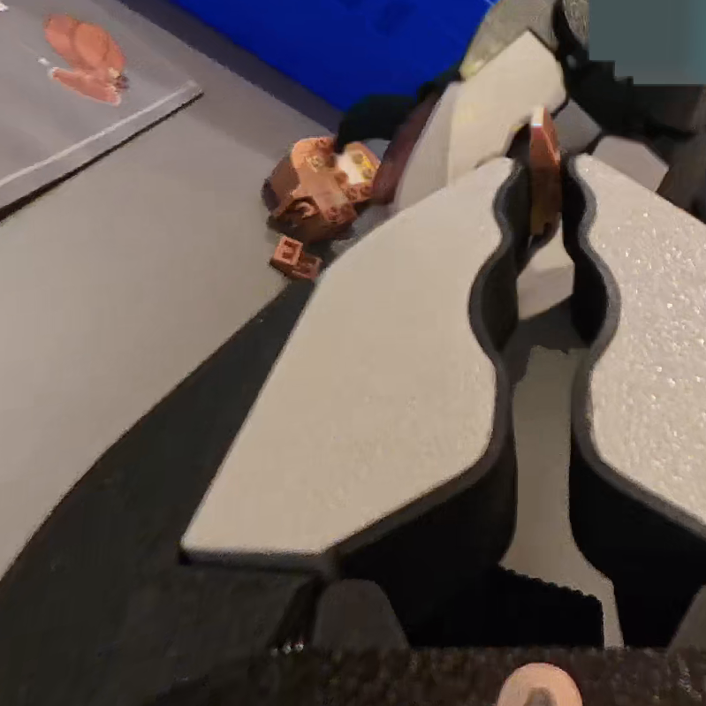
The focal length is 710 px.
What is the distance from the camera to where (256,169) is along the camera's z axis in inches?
11.82

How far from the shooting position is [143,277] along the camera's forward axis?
224mm

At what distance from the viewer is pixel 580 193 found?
106 mm

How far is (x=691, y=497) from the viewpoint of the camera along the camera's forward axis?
2.54 inches

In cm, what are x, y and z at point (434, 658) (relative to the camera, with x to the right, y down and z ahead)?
(0.7, 2.2, 5.7)

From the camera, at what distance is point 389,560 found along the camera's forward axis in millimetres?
71

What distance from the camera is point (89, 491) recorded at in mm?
80

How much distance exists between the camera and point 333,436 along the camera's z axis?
7.9 centimetres

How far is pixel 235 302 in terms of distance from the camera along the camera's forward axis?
240mm

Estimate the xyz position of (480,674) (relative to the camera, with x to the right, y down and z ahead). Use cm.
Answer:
(1.0, 2.2, 5.5)

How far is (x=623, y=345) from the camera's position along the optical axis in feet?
0.262
